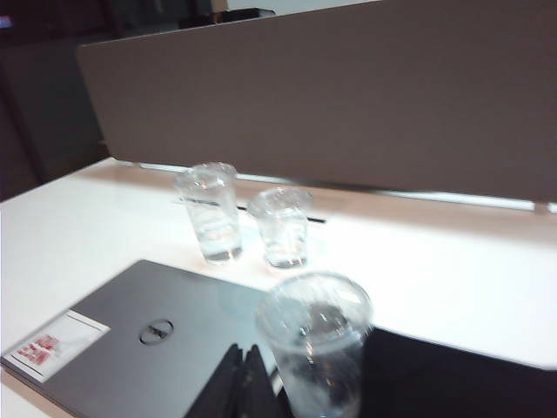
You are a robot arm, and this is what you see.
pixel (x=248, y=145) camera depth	0.882 metres
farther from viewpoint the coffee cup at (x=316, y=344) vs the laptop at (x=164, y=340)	the laptop
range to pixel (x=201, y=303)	0.518 metres
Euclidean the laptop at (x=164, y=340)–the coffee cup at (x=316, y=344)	0.246 metres
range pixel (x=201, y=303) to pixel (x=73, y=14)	3.048 metres
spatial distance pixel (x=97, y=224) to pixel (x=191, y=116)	0.319 metres
